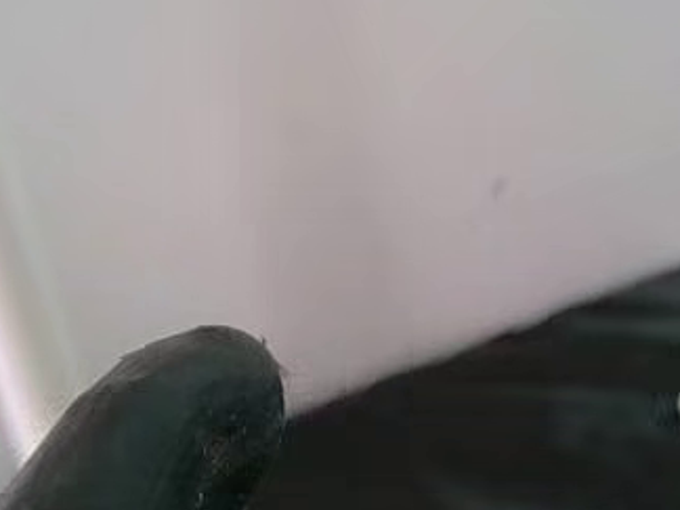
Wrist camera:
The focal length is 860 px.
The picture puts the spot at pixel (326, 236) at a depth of fifty-one centimetres.
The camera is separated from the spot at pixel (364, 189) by fifty-two centimetres.
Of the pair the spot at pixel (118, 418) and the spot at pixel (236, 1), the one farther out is the spot at pixel (236, 1).
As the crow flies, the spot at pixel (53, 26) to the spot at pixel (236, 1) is nine centimetres.
